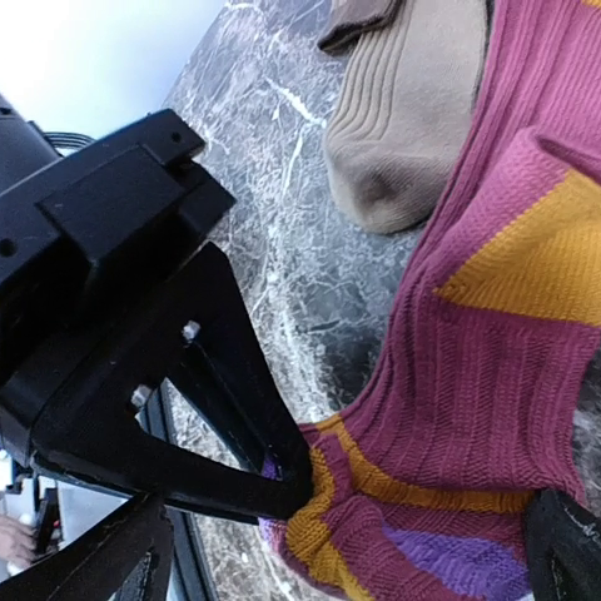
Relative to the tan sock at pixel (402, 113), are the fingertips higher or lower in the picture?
Lower
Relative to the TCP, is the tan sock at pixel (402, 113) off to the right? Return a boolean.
True
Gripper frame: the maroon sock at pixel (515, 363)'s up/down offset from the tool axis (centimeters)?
3.0 up
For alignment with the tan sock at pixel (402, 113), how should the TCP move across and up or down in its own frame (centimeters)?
1.9 right, then 8.6 up
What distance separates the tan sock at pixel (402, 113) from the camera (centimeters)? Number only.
15.5
